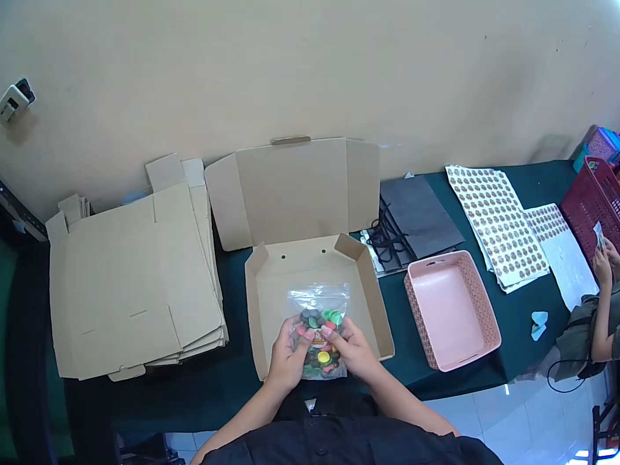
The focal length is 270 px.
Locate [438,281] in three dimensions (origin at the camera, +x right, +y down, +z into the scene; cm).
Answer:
(39.0, 14.9, 74.6)

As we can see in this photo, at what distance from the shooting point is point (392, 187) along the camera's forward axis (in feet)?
2.96

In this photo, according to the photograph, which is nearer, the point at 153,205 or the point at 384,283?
the point at 153,205

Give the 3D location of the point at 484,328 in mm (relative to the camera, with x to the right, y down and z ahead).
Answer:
(532, 294, 660)

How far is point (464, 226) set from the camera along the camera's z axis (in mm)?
831

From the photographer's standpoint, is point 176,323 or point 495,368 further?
point 495,368

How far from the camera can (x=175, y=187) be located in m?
0.62

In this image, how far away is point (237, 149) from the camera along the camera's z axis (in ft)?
2.21

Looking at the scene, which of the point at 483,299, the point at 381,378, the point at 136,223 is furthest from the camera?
the point at 483,299

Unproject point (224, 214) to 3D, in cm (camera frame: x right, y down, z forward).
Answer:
(-23.3, -4.9, 71.1)

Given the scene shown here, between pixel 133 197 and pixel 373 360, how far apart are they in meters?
0.74

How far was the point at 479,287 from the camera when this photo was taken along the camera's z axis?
0.69 metres

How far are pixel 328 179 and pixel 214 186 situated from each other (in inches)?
12.50

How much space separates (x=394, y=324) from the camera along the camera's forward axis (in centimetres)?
70.5

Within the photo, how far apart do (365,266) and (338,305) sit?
12.90 inches

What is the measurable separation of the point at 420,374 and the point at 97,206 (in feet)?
3.51

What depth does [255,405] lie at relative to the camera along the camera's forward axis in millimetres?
366

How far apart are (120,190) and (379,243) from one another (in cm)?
80.8

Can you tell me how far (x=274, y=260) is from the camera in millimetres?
797

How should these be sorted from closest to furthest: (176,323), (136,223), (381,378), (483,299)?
1. (381,378)
2. (176,323)
3. (136,223)
4. (483,299)

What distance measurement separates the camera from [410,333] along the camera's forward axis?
0.69 metres

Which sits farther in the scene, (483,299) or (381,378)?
(483,299)

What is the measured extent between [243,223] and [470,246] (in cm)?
72.9
